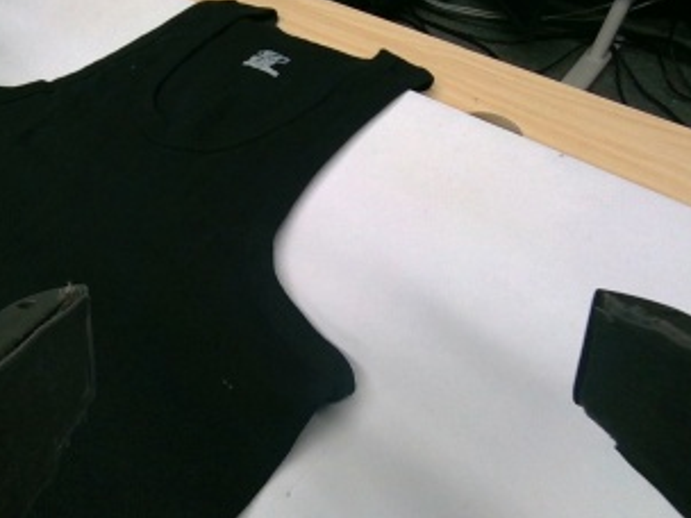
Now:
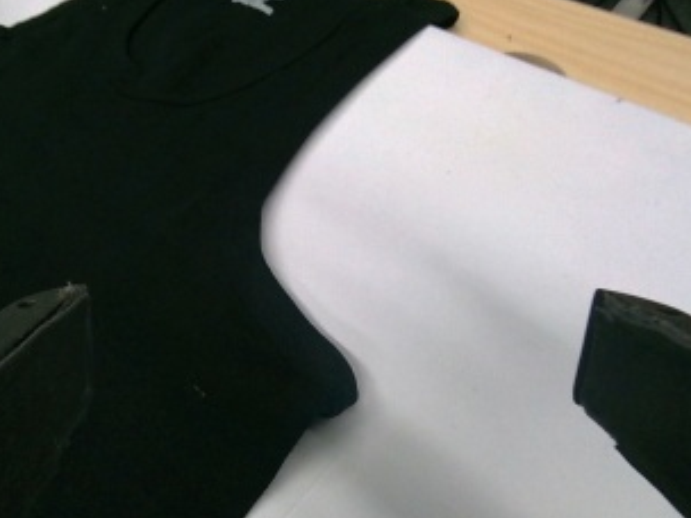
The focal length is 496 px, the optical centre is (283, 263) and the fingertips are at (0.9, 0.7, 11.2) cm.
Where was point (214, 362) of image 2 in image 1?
[238, 361]
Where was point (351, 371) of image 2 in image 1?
[349, 368]
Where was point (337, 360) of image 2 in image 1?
[338, 358]
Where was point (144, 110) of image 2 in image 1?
[171, 155]
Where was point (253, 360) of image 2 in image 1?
[270, 359]
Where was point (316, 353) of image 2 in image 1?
[320, 352]
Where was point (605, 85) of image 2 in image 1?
[551, 141]
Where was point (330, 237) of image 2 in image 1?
[331, 263]
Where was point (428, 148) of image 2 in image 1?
[409, 192]
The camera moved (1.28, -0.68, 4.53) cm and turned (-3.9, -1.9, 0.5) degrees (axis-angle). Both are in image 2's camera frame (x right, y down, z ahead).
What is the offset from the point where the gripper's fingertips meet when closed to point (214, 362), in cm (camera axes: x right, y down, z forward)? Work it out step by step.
In image 1: (238, 361)
Lens distortion: small
Without the rotation = (238, 361) rotated by (3.9, 1.9, -0.5) degrees = (256, 326)
Disparity in x = 256 - 214 = 42 px
Pixels from centre = 256 - 283 = -27 px
Depth = (focal length * move right - pixels from centre * move ahead) / disparity = (496 * 1.28 - (-27) * 4.53) / 42 = (634.88 - (-122.31)) / 42 = 757.19 / 42 = 18.0 cm
Right of the camera = (x - centre x) * depth / focal length = (214 - 283) * 18.0 / 496 = -2.5 cm
Down from the camera = (y - centre y) * depth / focal length = (362 - 263) * 18.0 / 496 = 3.6 cm
From the fingertips = (right, down, depth) - fingertips = (-2.5, 3.6, 18.0) - (0.9, 0.7, 11.2) = (-3.4, 2.9, 6.8) cm
Between the fingers? no
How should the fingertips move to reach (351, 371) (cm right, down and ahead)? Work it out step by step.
In image 1: (349, 368)
Lens distortion: small
Without the rotation = (349, 368) rotated by (3.9, 1.9, -0.5) degrees = (366, 333)
Disparity in y = 333 - 371 = -38 px
Pixels from centre = 333 - 263 = 70 px
Depth = (focal length * move down - pixels from centre * move ahead) / disparity = (496 * (-0.68) - 70 * 4.53) / (-38) = (-337.28 - 317.1) / (-38) = -654.38 / (-38) = 17.2 cm
Right of the camera = (x - centre x) * depth / focal length = (351 - 283) * 17.2 / 496 = 2.4 cm
Down from the camera = (y - centre y) * depth / focal length = (371 - 263) * 17.2 / 496 = 3.7 cm
From the fingertips = (right, down, depth) - fingertips = (2.4, 3.7, 17.2) - (0.9, 0.7, 11.2) = (1.5, 3.0, 6.0) cm
Between the fingers? no
